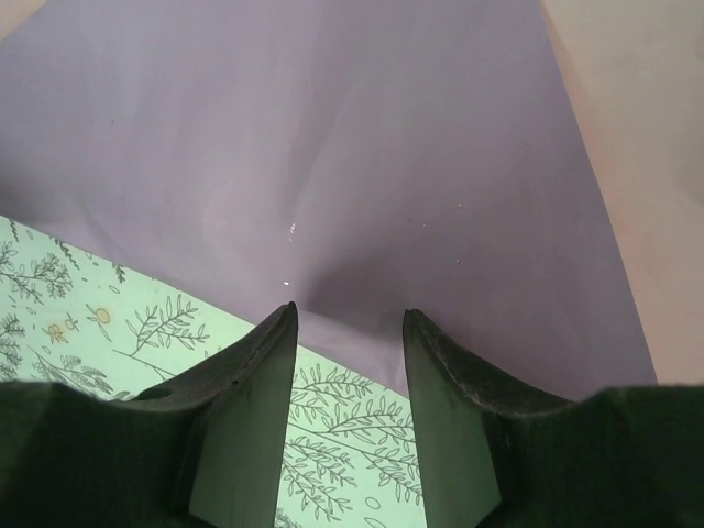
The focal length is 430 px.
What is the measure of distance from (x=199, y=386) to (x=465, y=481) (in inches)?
1.94

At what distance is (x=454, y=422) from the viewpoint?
73mm

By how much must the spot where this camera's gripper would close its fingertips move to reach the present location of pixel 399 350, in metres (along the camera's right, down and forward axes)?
(0.018, 0.013, 0.007)

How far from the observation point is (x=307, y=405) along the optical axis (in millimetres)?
181

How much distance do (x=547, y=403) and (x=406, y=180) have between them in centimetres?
8.3

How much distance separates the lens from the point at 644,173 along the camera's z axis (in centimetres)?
11.5

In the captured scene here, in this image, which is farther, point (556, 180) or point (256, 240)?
point (256, 240)

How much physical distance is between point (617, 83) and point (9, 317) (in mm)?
307

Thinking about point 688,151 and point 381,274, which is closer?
point 688,151

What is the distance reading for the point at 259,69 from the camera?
14.5 centimetres

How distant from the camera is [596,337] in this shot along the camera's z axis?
131mm

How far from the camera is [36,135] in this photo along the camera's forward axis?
0.641 feet

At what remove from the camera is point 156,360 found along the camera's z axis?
0.208 meters

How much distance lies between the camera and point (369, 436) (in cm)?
17.3

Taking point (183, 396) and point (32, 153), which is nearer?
point (183, 396)

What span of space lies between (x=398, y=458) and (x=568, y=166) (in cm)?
12.3

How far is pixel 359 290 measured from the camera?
155 mm

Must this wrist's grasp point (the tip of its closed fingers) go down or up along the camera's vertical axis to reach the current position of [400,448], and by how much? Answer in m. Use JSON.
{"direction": "down", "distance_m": 0.054}

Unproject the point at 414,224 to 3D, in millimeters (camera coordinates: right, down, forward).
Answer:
(19, -12, 140)

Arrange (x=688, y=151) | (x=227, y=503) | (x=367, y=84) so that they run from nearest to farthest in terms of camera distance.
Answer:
(x=227, y=503) < (x=688, y=151) < (x=367, y=84)

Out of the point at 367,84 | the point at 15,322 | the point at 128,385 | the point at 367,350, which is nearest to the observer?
the point at 367,84

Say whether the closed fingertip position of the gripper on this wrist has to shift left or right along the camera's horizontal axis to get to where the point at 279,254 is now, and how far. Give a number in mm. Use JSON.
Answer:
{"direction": "left", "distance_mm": 26}

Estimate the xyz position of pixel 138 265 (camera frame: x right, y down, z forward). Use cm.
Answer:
(-9.8, 0.2, 19.4)

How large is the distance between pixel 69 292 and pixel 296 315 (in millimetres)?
145

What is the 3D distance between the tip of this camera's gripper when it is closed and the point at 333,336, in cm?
1.9

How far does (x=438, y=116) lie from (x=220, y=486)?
110mm

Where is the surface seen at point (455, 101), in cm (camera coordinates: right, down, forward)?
(3.0, -4.7, 12.6)
